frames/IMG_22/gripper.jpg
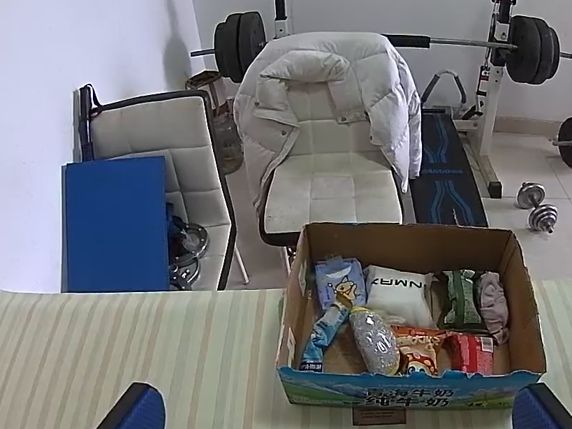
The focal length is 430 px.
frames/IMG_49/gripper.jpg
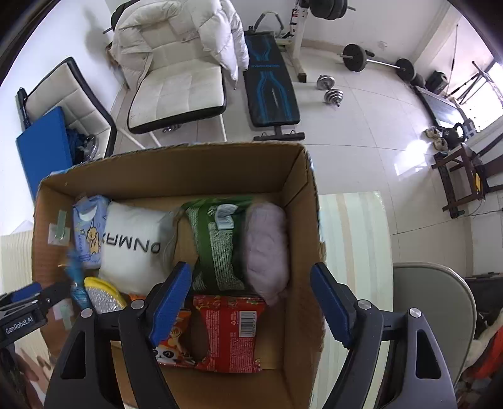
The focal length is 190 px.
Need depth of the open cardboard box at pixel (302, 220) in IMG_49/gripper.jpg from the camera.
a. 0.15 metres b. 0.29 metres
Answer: a
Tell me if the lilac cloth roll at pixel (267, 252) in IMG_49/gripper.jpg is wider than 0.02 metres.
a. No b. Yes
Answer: b
